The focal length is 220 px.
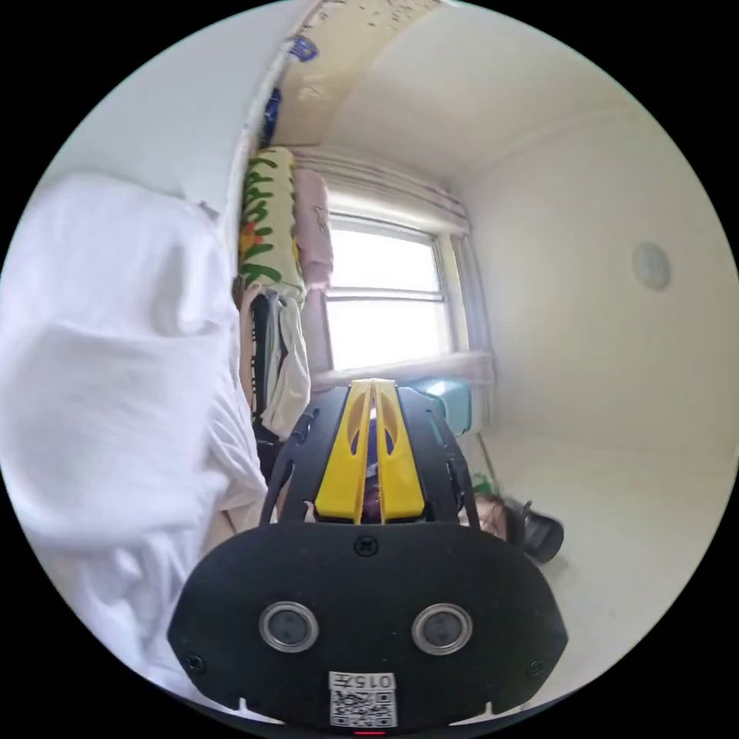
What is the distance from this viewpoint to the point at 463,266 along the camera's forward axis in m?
3.13

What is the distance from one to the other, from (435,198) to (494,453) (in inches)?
156.61

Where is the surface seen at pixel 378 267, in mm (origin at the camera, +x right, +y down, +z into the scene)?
(85, -1496, 2747)

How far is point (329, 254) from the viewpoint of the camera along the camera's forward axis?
4.664 ft

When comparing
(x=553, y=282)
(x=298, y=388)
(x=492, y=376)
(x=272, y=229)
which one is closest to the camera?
(x=298, y=388)

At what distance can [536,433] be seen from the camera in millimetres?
2783

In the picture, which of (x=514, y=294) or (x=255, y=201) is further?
(x=514, y=294)

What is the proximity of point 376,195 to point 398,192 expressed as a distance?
37.7cm

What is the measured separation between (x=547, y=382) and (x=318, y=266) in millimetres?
3252

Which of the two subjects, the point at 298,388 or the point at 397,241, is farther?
the point at 397,241

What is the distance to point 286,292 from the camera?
117.8 centimetres

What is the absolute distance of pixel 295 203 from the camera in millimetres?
1236

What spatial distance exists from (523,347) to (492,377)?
0.66m

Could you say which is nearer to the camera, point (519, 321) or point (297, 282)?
point (297, 282)

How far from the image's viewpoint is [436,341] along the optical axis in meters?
3.26

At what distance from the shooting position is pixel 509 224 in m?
2.38

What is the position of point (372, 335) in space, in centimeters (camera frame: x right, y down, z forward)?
(0.1, -53.6, 273.9)

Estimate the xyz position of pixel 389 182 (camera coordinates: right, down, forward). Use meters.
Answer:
(0.233, -2.546, 2.165)

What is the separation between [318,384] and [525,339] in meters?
2.92

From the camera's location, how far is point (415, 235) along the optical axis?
2.99 metres

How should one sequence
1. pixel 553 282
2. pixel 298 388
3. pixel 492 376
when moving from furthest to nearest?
pixel 492 376
pixel 553 282
pixel 298 388

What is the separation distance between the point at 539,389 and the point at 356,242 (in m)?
3.34

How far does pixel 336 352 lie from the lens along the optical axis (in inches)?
99.19
